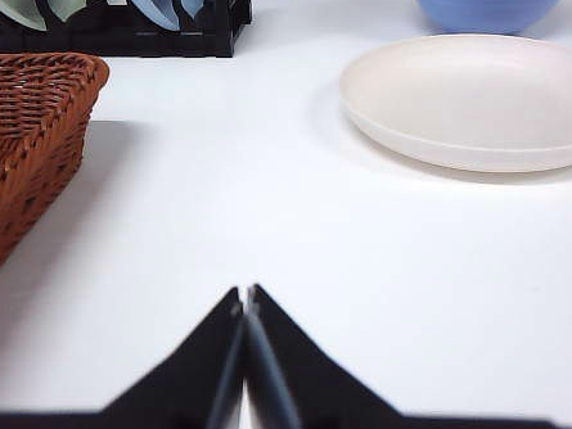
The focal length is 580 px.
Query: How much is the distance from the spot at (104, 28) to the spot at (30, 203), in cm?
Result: 34.0 cm
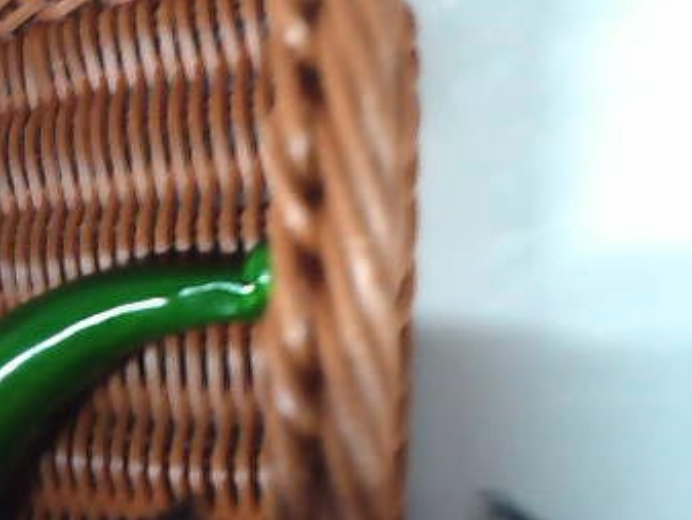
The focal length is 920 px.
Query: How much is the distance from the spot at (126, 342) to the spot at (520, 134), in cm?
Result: 8.2 cm
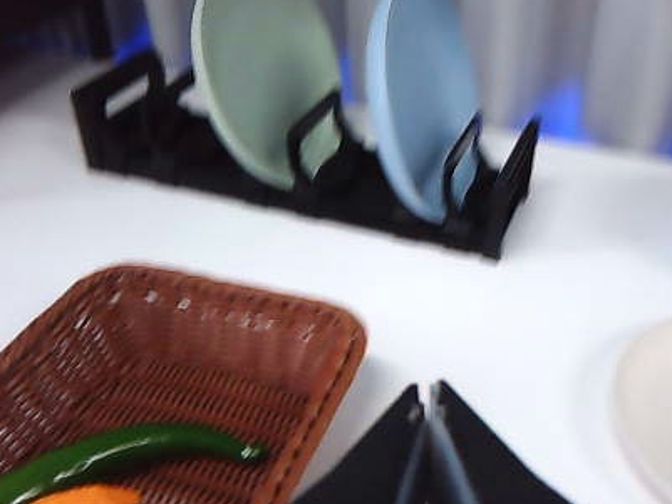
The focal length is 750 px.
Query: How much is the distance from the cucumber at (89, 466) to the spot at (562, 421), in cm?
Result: 28.3 cm
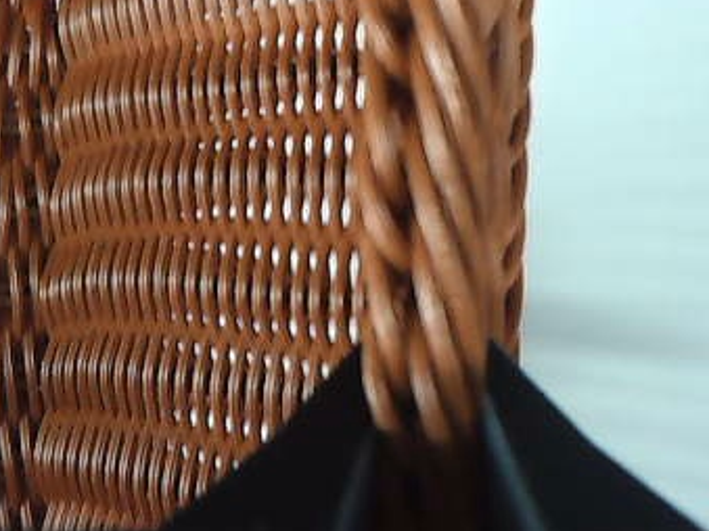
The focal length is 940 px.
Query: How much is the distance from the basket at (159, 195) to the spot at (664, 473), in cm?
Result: 17.3 cm
